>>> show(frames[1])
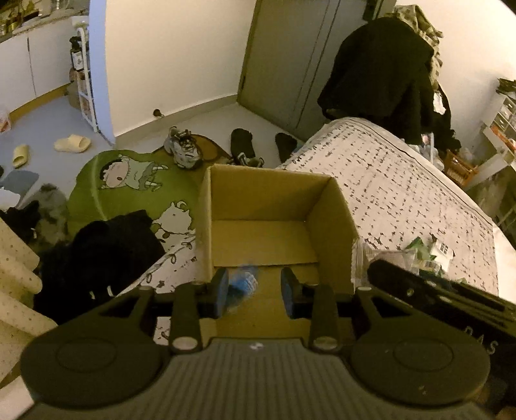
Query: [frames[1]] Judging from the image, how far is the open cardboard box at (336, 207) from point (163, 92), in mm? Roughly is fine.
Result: That's roughly 1161 millimeters.
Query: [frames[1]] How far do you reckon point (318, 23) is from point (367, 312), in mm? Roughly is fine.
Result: Estimated: 1381 millimeters.
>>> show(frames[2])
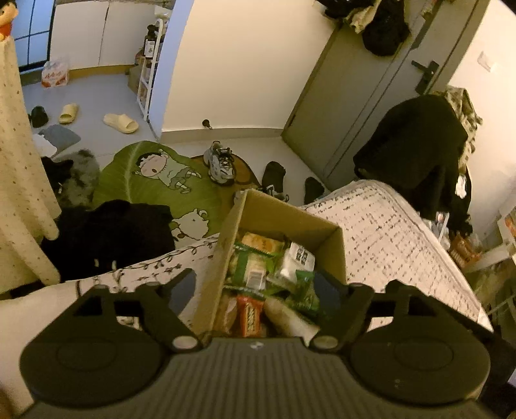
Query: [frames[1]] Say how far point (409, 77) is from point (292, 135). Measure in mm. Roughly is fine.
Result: 957 millimeters
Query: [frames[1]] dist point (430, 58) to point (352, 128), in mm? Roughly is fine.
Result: Best guess: 429 millimeters.
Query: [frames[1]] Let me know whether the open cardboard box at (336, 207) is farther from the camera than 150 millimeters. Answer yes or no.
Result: yes
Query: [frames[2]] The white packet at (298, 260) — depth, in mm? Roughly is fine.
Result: 326 millimeters from the camera.
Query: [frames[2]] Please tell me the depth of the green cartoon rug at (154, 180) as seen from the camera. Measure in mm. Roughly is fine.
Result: I'd estimate 988 millimeters.
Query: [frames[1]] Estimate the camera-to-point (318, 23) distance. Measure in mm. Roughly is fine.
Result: 927 millimeters, roughly.
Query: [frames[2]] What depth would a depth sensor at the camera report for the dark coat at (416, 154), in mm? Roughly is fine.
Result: It's 614 millimeters away.
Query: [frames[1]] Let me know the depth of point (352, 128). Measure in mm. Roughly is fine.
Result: That's 581 millimeters.
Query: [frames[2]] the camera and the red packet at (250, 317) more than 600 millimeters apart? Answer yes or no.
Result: no
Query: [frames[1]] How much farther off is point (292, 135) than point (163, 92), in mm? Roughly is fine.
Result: 351 millimeters, approximately.
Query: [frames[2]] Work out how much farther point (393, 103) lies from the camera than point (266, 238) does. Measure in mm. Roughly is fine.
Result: My estimate is 673 millimeters.
